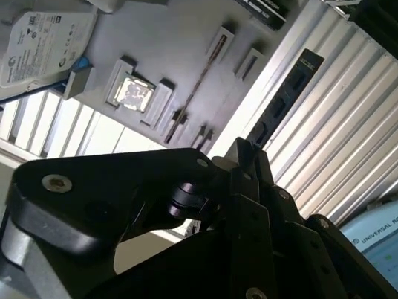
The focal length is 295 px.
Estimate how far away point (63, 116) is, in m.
0.354
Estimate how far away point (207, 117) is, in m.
0.349
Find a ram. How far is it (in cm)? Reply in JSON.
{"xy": [287, 98], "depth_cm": 14.4}
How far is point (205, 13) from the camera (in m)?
0.296
